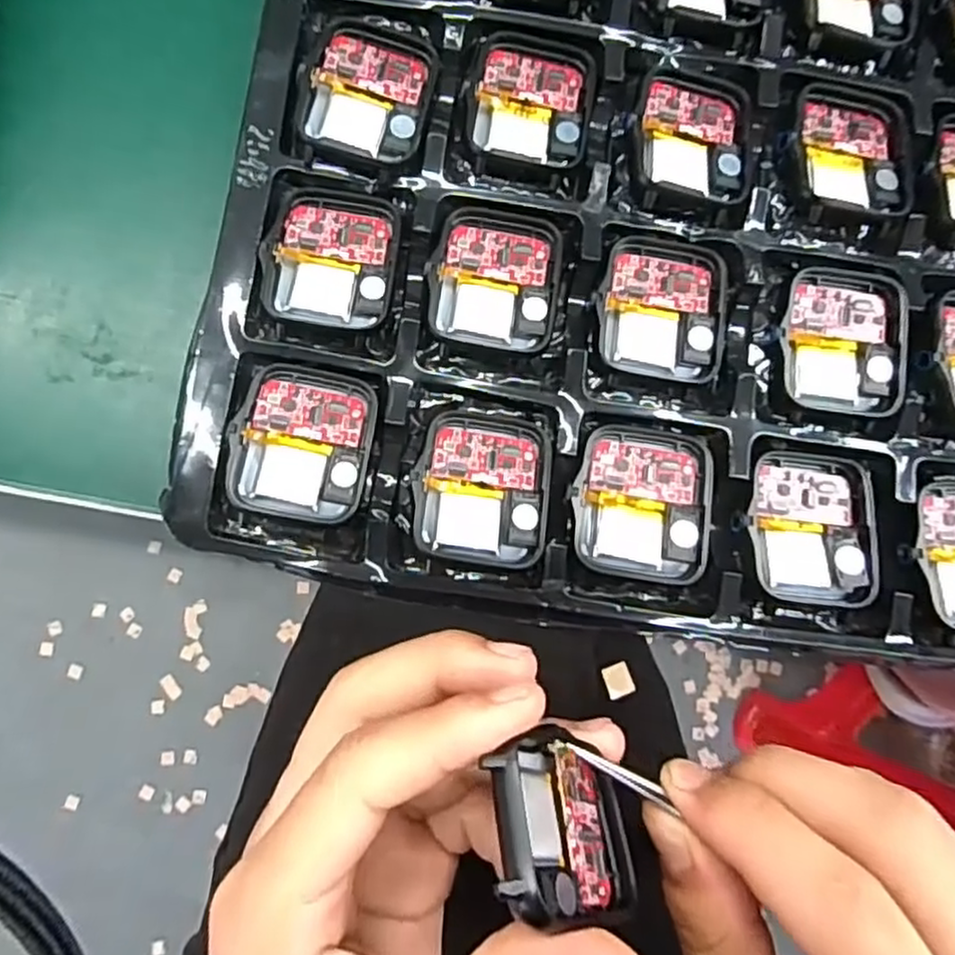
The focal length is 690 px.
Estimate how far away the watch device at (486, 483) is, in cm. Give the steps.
Edges: (472, 417), (472, 564)
Physical size ≈ 4.1 cm
Size in the image = 564 - 417 = 147 px
Depth = focal length · physical size / size in the image = 690 · 4.1 / 147 = 19.2 cm
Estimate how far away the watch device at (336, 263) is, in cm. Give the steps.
Edges: (260, 257), (394, 257)
Physical size ≈ 4.0 cm
Size in the image = 394 - 260 = 134 px
Depth = focal length · physical size / size in the image = 690 · 4.0 / 134 = 20.6 cm
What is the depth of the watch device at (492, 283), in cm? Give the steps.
Edges: (492, 218), (492, 349)
Physical size ≈ 3.9 cm
Size in the image = 349 - 218 = 131 px
Depth = focal length · physical size / size in the image = 690 · 3.9 / 131 = 20.5 cm
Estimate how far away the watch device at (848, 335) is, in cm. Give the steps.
Edges: (840, 275), (840, 413)
Physical size ≈ 4.1 cm
Size in the image = 413 - 275 = 138 px
Depth = focal length · physical size / size in the image = 690 · 4.1 / 138 = 20.5 cm
